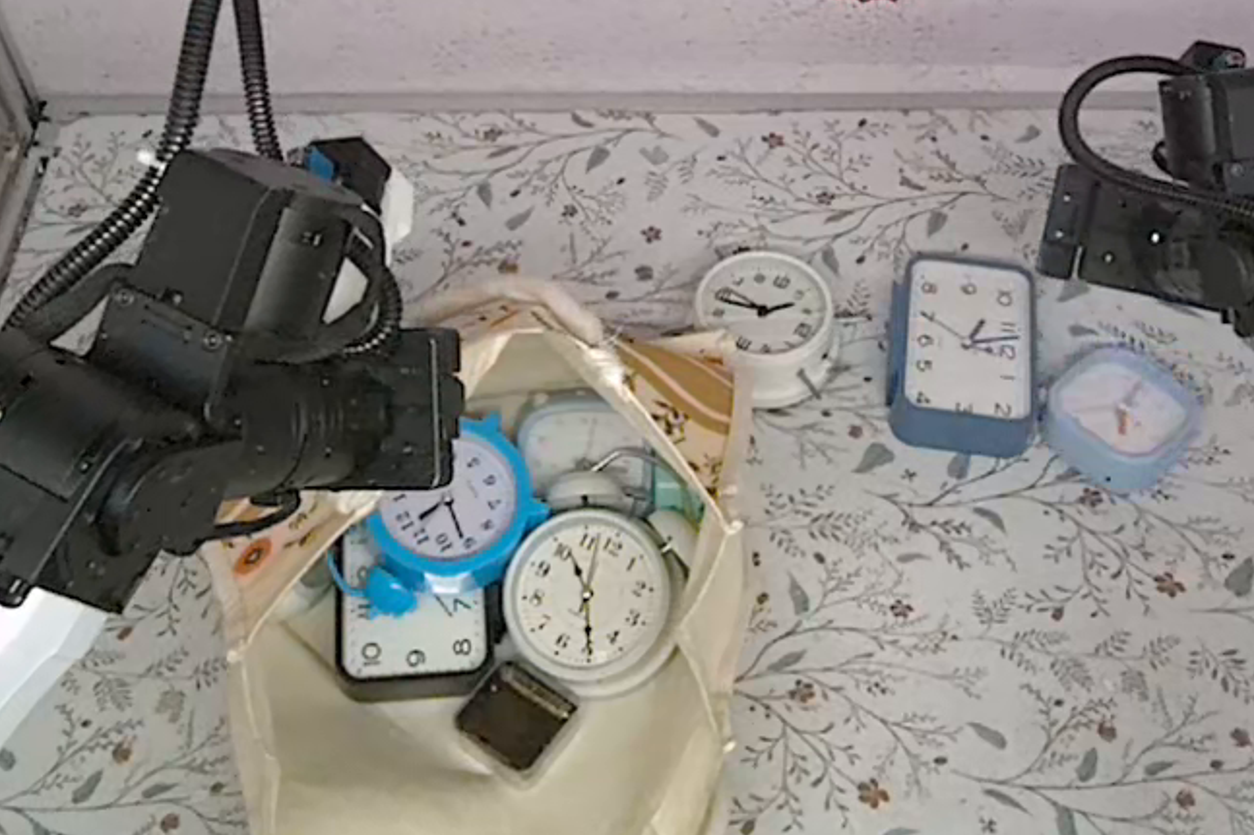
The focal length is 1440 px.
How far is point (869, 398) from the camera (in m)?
1.05
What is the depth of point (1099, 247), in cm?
81.8
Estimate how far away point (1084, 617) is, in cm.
94.5
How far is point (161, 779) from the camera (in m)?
0.87
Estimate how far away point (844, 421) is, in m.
1.03
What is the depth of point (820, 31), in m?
1.23
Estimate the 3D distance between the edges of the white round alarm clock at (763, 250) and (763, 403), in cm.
11.4
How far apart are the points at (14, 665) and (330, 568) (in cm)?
47.6
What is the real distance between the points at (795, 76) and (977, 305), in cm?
29.7
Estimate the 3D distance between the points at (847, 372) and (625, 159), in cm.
27.6
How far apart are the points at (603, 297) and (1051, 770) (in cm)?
45.6
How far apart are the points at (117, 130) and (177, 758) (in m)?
0.55
